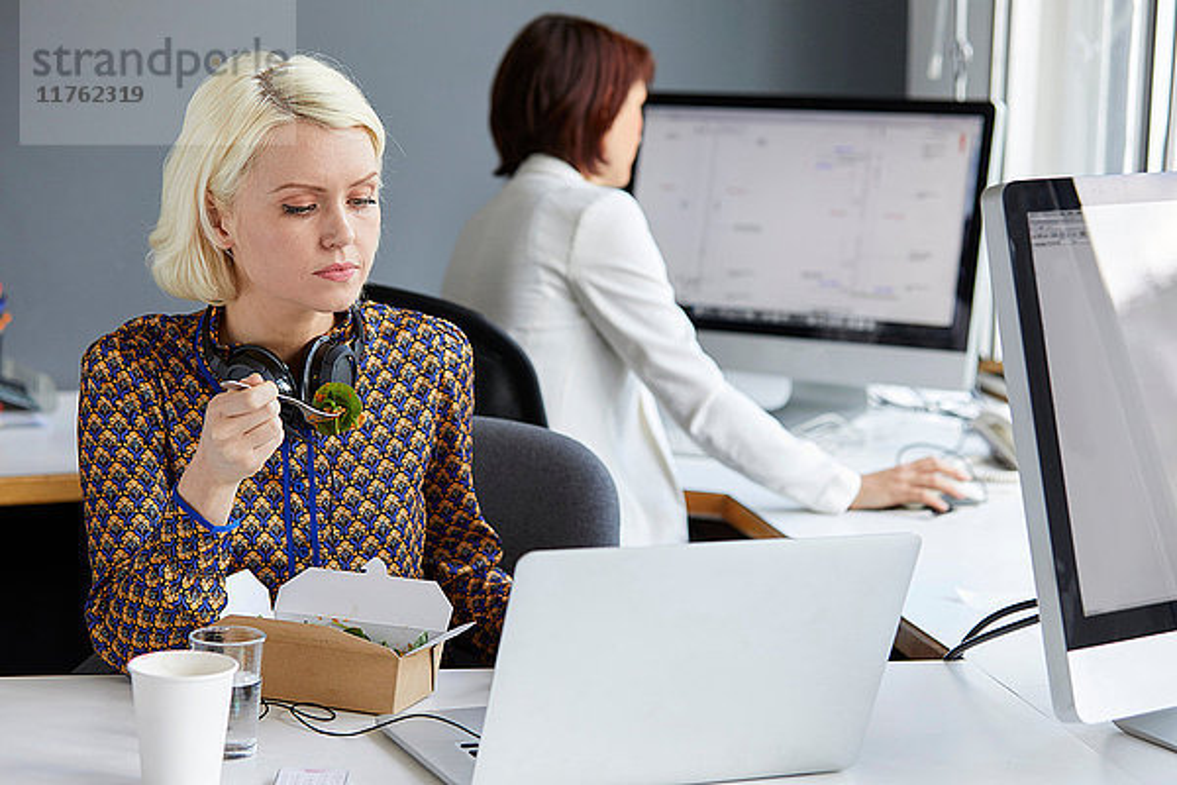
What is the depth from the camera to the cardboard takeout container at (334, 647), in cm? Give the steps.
Edges: (227, 594), (468, 628)
Real size across the line of sight ≈ 21.9 cm
Apparent size = √((468 − 227)² + (628 − 594)²) = 243 px
Focal length ≈ 2700 px
Depth = focal length × real size / apparent size = 2700 × 21.9 / 243 = 243.3 cm
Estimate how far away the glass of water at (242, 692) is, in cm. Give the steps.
Edges: (231, 624), (230, 759)
Real size across the line of sight ≈ 11.5 cm
Apparent size = √((231 − 230)² + (759 − 624)²) = 135 px
Depth = focal length × real size / apparent size = 2700 × 11.5 / 135 = 230.0 cm
